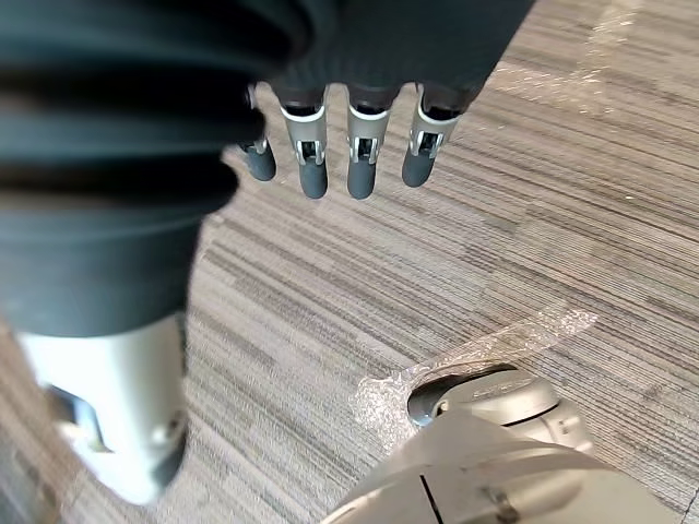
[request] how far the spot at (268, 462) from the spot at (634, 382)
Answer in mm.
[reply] 584mm
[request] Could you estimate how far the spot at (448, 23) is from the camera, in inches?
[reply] 2.4in
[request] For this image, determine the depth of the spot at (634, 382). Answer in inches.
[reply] 18.3in
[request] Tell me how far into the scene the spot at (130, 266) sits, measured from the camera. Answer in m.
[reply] 0.086m
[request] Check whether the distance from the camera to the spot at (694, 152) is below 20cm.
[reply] No
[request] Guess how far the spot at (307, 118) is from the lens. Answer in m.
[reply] 0.124m
